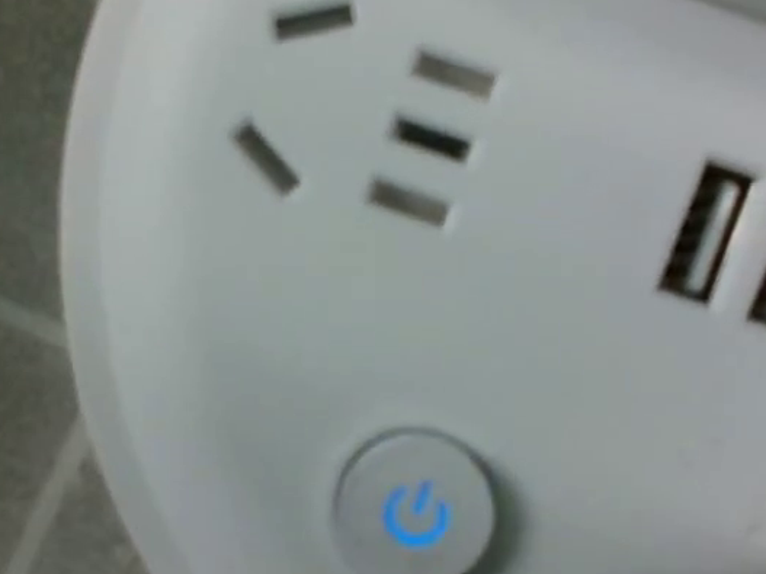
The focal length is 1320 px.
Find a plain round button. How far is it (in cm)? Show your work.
Location: (412, 513)
Edges: (333, 510), (494, 510)
Size in pixels = 494 - 333 = 161 px
Actual size: about 1.5 cm
Distance = focal length * actual size / size in pixels = 1320 * 1.5 / 161 = 12.3 cm
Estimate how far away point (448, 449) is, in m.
0.125
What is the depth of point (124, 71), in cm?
12.7
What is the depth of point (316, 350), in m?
0.126
